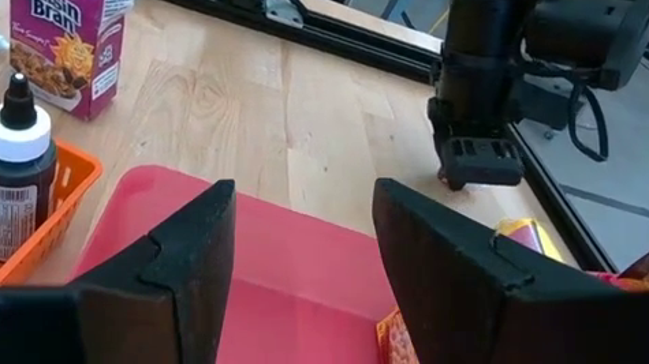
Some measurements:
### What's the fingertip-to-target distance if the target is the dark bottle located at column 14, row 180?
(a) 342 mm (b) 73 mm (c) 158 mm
(c)

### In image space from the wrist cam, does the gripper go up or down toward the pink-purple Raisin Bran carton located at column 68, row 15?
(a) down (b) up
(b)

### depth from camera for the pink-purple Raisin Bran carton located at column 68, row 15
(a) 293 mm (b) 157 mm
(a)

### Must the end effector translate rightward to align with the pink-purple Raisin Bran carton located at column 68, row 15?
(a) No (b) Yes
(a)

